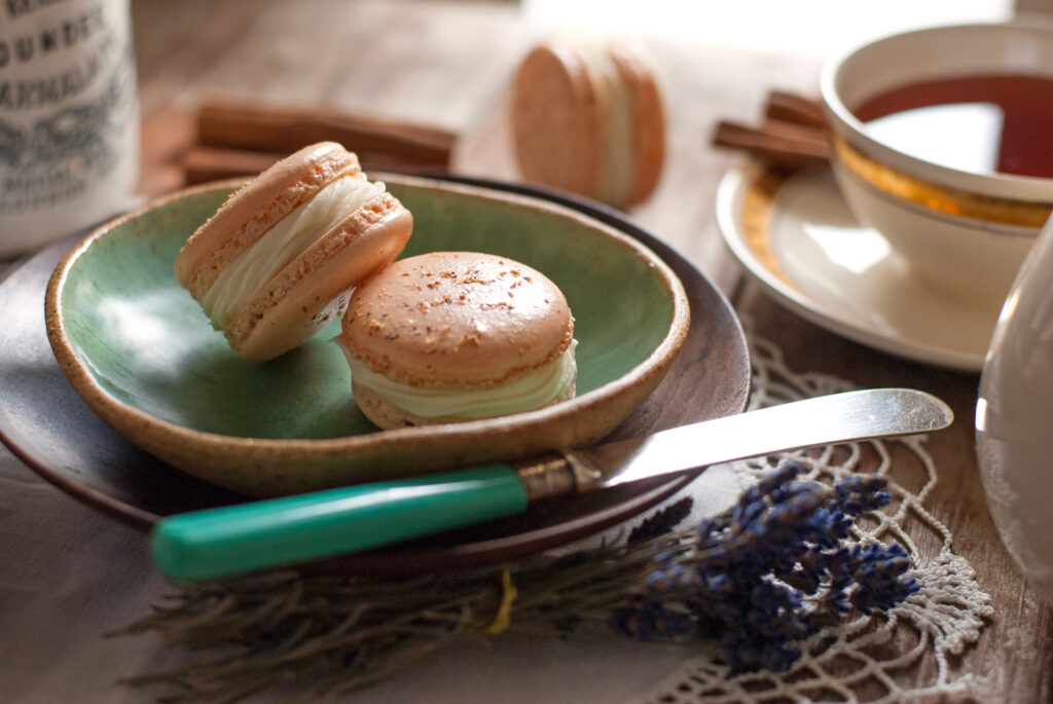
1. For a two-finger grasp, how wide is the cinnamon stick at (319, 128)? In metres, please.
0.011 m.
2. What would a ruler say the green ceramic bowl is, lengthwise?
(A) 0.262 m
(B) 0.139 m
B
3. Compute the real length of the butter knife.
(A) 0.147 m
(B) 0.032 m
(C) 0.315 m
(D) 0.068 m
A
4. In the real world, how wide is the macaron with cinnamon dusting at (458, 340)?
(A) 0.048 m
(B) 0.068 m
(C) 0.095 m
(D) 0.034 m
A
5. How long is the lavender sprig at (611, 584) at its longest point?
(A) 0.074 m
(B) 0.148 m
B
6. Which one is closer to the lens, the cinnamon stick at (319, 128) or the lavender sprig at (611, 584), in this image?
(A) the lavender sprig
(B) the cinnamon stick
A
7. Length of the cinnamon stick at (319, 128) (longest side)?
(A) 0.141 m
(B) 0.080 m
B
